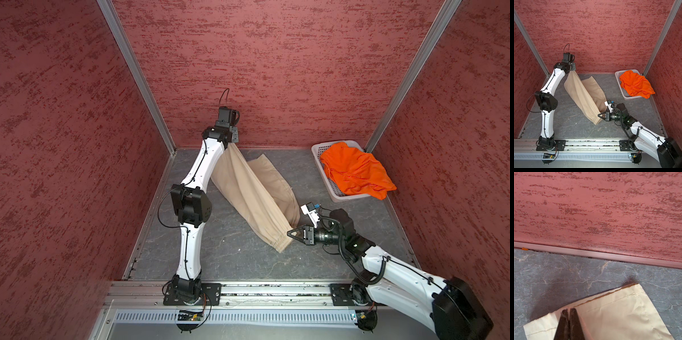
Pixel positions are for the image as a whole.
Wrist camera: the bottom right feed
how about the leg hem located at (609, 308), is it farther than 6 inches from the camera
Answer yes or no.
Yes
How far does the leg hem located at (609, 308) sit from pixel (575, 175)? Don't use digits.
Twelve inches
Tell me the distance from the viewpoint to pixel (579, 328). Don't use digits.
Three inches
Has pixel (623, 206) got more than 3.7 inches of space between it and the camera? Answer yes or no.
Yes
From pixel (606, 174), how far is pixel (623, 206)? Don't use digits.
Three inches
